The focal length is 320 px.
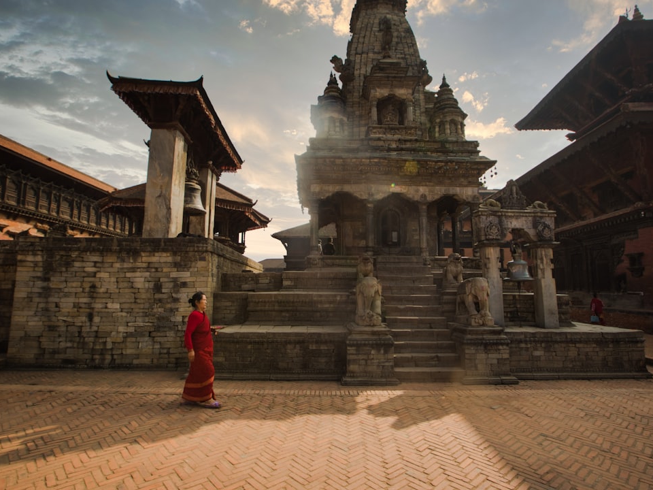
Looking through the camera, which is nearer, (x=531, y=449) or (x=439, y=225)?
(x=531, y=449)

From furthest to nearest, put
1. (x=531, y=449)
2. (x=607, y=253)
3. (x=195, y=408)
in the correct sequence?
(x=607, y=253), (x=195, y=408), (x=531, y=449)

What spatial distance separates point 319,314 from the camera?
28.4ft

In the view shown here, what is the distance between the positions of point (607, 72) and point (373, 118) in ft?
45.9

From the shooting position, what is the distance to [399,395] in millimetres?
5842

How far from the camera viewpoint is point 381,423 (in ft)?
15.3

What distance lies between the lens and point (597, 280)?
16.5 m

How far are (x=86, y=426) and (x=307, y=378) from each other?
3796 millimetres

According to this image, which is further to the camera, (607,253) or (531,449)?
(607,253)

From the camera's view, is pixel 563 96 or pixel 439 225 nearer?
pixel 439 225

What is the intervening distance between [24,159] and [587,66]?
34302 millimetres

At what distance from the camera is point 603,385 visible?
21.5 ft

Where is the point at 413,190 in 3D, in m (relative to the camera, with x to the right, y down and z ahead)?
(3.97, -2.51, 14.32)

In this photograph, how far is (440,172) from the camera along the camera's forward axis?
14.3m

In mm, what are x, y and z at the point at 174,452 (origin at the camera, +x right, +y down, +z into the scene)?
(-1849, 2521, 3877)

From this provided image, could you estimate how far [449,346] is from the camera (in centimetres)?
729

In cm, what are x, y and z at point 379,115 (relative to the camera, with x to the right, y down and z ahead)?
(285, -698, 1691)

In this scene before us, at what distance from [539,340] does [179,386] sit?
26.2ft

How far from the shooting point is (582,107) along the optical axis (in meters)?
20.0

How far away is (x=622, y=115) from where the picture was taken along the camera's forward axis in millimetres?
13714

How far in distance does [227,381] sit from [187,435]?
2507 mm

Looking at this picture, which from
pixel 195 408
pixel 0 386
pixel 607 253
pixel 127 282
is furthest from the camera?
pixel 607 253

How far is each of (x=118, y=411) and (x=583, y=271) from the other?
21.5m
